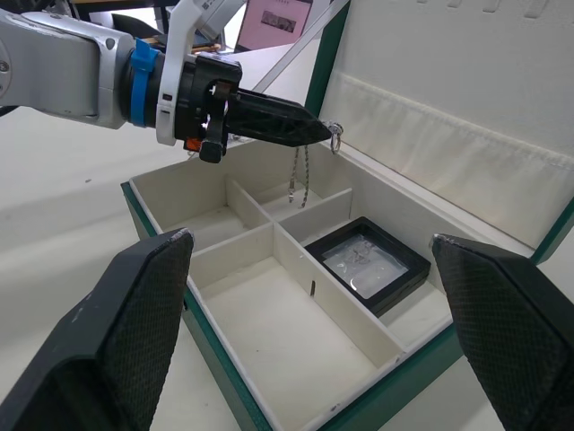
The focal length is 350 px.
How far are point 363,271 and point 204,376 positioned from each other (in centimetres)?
12.7

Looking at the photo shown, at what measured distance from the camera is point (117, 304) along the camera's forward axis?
6.1 centimetres

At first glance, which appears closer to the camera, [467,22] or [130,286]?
[130,286]

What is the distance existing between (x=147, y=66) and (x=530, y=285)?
22.0cm

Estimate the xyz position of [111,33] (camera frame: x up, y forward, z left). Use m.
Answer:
(0.110, 0.208, 0.105)

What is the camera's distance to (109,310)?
0.060 meters

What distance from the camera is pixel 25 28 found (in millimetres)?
192

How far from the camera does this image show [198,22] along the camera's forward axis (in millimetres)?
202

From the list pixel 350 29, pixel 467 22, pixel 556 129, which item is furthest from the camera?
pixel 350 29

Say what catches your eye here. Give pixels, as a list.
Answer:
- silver chain (307,169)

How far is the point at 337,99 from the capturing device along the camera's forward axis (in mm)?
327

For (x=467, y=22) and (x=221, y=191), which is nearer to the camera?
(x=467, y=22)

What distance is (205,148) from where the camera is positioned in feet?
0.710

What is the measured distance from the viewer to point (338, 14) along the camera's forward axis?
1.003 ft

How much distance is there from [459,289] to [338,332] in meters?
0.149

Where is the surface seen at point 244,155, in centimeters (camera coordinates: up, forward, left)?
(5.5, 32.0, 3.9)

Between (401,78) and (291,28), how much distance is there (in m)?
0.934

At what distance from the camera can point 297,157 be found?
1.143ft
